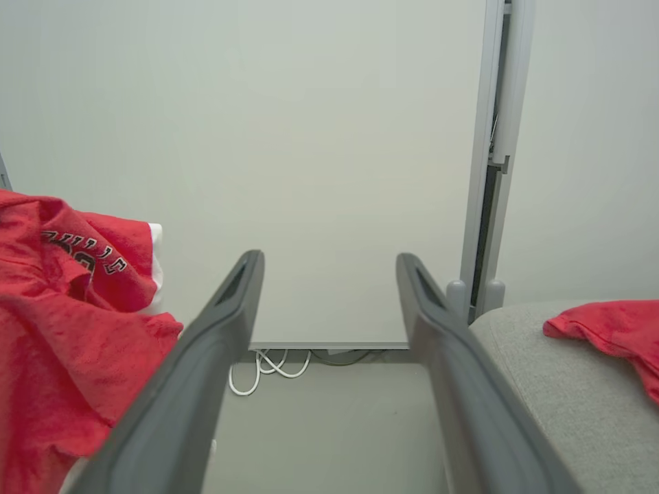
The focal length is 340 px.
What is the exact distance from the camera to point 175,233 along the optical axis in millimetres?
724

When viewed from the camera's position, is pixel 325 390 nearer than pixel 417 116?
No

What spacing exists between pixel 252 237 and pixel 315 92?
316 millimetres

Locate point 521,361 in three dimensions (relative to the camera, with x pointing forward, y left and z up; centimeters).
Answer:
(35.5, -20.5, -12.3)

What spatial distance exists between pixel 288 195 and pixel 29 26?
22.33 inches

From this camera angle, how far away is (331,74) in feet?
1.927

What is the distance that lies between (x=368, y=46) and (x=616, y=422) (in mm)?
597

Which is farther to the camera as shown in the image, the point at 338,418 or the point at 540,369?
the point at 338,418

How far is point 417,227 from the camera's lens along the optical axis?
2.252ft

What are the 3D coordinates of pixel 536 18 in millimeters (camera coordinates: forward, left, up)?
(530, -340, 376)

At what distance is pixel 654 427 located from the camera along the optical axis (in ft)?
0.801

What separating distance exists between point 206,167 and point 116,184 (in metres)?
0.202

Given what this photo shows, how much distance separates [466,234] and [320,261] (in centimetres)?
30.8

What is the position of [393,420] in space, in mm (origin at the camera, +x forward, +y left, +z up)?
(697, -133, -363)

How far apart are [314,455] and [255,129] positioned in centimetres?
62.7

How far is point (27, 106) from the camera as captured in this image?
641 mm

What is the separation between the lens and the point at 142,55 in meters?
0.594

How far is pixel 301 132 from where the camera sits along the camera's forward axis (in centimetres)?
62.8

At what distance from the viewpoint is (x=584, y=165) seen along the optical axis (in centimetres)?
61.1

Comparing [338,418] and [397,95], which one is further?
[338,418]

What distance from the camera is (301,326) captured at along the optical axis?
79.7cm
